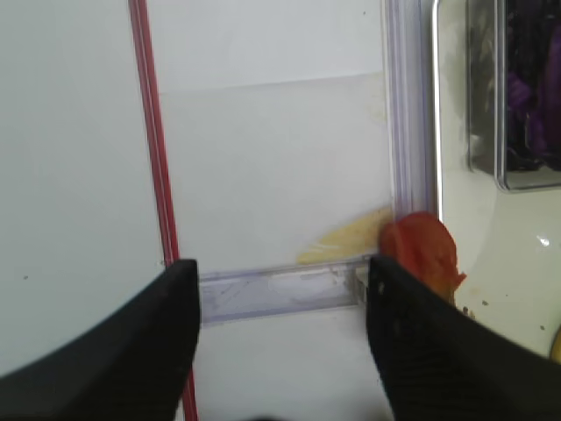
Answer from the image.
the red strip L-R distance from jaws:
Left by 0.081 meters.
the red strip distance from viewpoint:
0.291 meters.
